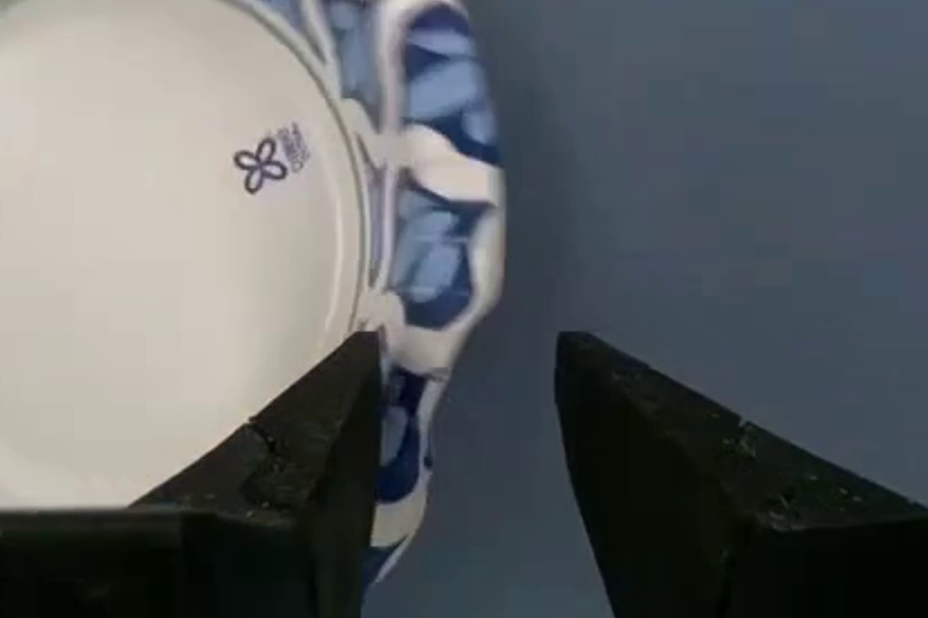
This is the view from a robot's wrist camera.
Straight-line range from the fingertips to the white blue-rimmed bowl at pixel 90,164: 10.0 cm.
